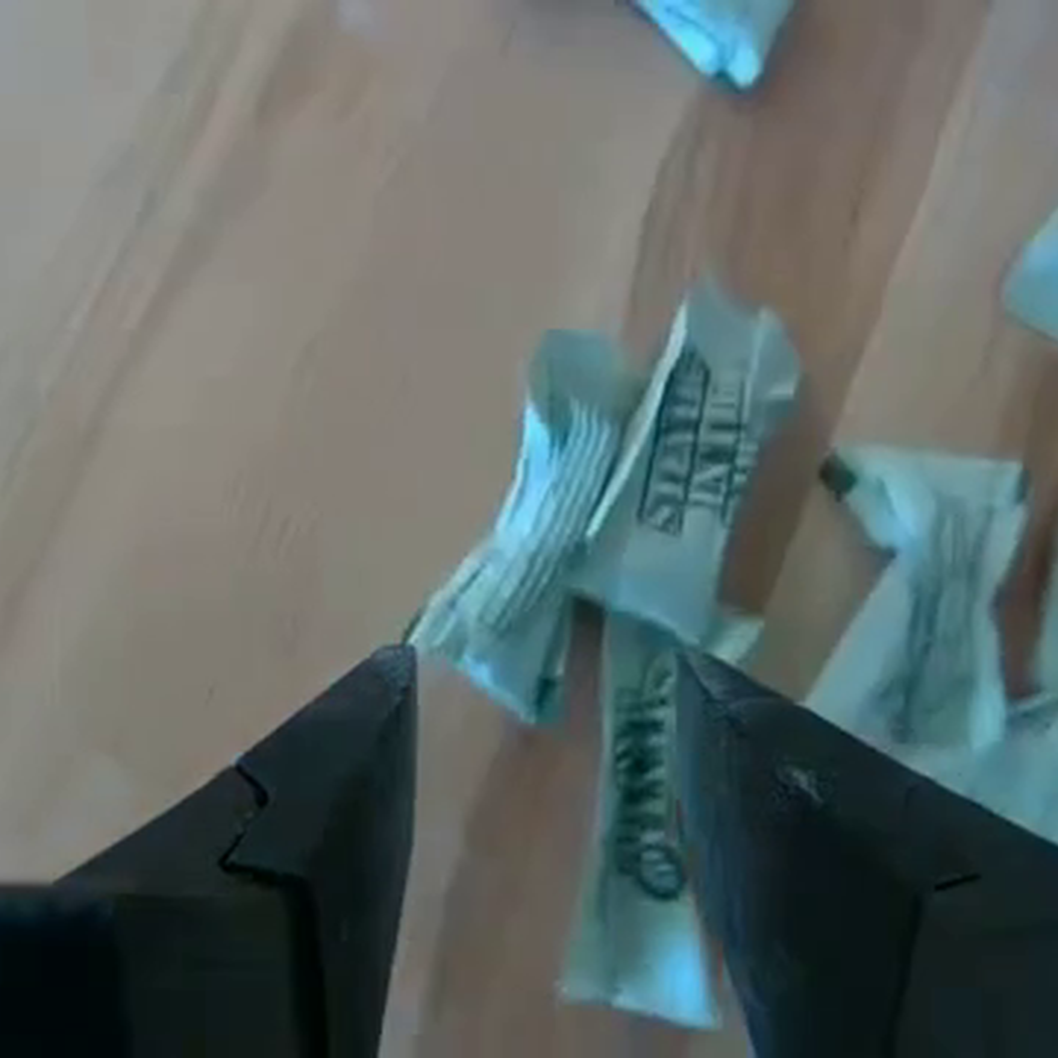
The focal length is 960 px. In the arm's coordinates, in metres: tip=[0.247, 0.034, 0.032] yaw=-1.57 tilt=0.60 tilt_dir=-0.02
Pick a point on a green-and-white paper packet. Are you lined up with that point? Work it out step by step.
Green-and-white paper packet: pixel (636, 853)
Where the gripper would land if lowered straight down: (536, 723)
Offset right in the image ~ 0.015 m
Offset up in the image ~ -0.018 m
Image right, in the arm's axes = (cos(yaw), sin(yaw)) = (cos(-1.57), sin(-1.57)) = (0.001, -1.000)
Image up, in the arm's axes = (-sin(yaw), cos(yaw)) = (1.000, 0.001)
Move = offset right * image right + offset up * image up = 0.015 * (0.001, -1.000) + (-0.018) * (1.000, 0.001) = (-0.018, -0.015) m
New position = tip + move = (0.247, 0.034) + (-0.018, -0.015) = (0.229, 0.019) m
Distance to move = sqrt((-0.018)**2 + (-0.015)**2) = 0.023 m
Lined up (within 0.02 m)? 0.023 >= 0.02, so no
